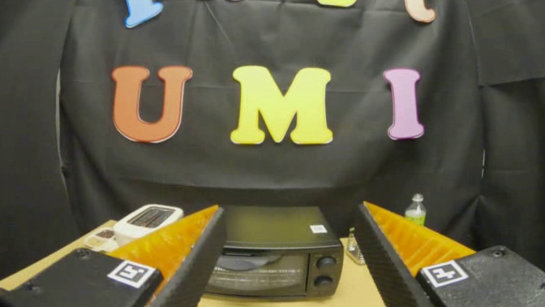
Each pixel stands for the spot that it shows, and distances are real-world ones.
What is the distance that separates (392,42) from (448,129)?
49.3 centimetres

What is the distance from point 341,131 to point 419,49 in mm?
541

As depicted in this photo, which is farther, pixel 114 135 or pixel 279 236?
pixel 114 135

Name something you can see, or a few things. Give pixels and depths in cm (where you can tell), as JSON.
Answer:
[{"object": "small clear bottle", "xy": [416, 209]}, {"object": "black toaster oven", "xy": [275, 252], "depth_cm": 45.1}, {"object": "white toaster", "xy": [148, 219], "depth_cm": 59.1}]

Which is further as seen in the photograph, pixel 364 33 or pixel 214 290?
pixel 364 33

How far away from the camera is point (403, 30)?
2.914ft

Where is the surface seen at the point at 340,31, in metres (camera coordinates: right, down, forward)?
(0.266, -0.545, 0.898)

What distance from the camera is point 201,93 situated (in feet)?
2.83

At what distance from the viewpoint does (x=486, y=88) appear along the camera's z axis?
87.6cm

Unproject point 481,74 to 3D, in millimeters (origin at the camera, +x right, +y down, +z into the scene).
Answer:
(1005, -380, 898)

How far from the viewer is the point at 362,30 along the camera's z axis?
0.90m

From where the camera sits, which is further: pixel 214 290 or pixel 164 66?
pixel 164 66

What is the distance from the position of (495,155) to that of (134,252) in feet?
4.23

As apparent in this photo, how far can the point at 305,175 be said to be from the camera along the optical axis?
2.926 ft

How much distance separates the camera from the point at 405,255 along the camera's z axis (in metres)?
0.09

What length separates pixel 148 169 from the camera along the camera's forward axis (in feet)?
2.78

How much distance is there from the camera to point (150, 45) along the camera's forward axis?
83.0cm

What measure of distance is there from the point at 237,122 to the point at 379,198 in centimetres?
61.3
